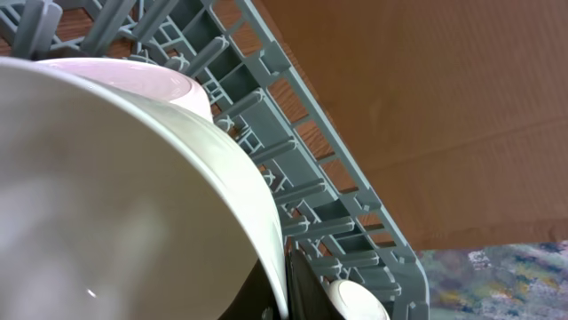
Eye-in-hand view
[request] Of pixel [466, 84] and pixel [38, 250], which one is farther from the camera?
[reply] Pixel [466, 84].
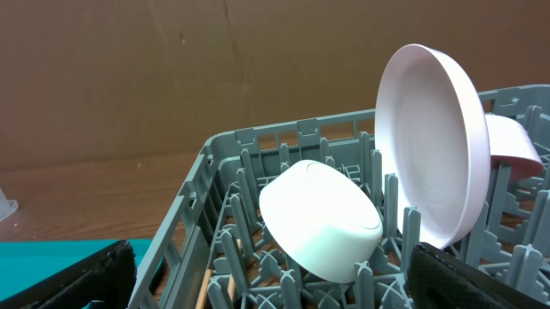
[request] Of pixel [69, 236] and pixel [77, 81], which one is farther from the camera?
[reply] Pixel [77, 81].
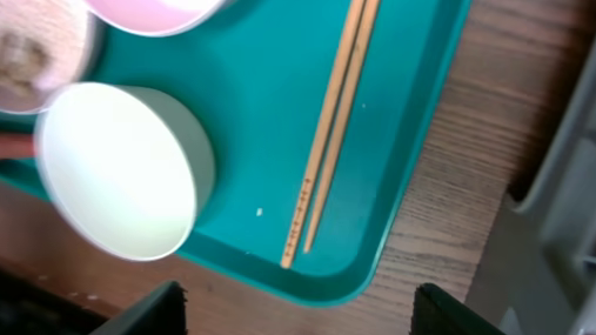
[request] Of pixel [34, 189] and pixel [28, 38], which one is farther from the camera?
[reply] Pixel [34, 189].
